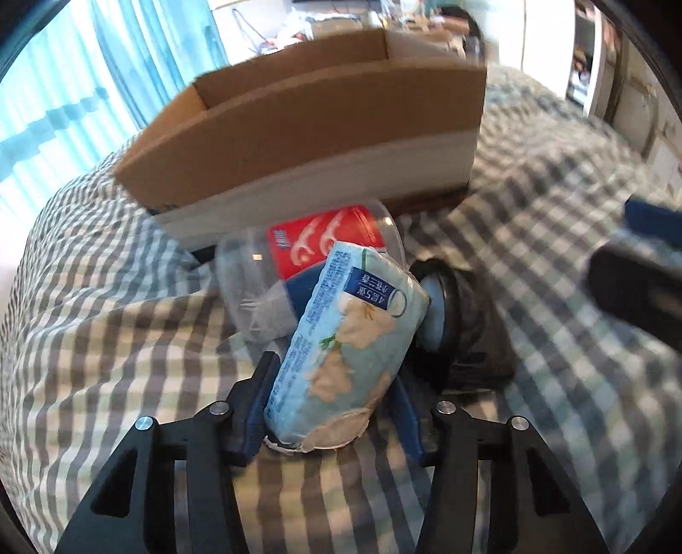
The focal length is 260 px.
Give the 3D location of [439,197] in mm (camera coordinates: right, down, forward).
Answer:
(76, -67, 165)

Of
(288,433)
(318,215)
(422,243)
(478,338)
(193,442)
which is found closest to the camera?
(193,442)

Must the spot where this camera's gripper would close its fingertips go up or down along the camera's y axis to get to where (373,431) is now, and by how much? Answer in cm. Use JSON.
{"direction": "down", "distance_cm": 3.0}

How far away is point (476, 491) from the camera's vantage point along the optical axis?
0.134 feet

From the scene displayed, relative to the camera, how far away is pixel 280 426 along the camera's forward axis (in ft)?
0.257

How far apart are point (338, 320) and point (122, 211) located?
0.978 feet

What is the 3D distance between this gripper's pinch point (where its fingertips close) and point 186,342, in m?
0.084

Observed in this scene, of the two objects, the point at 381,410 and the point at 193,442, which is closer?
the point at 193,442

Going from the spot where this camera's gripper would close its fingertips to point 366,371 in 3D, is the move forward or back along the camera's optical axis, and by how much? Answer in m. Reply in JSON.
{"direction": "back", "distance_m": 0.047}

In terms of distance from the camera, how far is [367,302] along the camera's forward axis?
0.266ft

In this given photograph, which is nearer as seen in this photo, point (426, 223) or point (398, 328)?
point (398, 328)

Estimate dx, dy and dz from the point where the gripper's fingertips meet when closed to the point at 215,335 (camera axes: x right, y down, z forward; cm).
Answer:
(-6.8, -0.9, 1.3)

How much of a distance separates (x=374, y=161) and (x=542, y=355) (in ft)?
0.435

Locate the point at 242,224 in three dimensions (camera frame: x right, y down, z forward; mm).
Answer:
(-55, -42, 152)

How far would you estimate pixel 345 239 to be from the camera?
0.115m

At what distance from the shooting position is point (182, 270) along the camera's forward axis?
6.65 inches

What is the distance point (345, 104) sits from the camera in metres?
0.098

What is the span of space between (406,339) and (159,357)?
0.122 m

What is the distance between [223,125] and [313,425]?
0.131m

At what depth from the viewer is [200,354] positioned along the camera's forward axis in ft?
0.405

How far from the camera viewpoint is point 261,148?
0.111 metres

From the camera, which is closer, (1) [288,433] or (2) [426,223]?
(1) [288,433]

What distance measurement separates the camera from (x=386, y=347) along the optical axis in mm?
86

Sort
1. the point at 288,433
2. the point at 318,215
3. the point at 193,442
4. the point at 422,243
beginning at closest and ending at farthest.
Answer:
the point at 193,442 < the point at 288,433 < the point at 318,215 < the point at 422,243

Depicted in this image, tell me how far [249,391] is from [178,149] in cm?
11.8

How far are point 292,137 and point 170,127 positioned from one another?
13.7cm

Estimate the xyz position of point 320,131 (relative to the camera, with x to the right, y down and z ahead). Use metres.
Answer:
(-0.005, -0.078, 0.109)
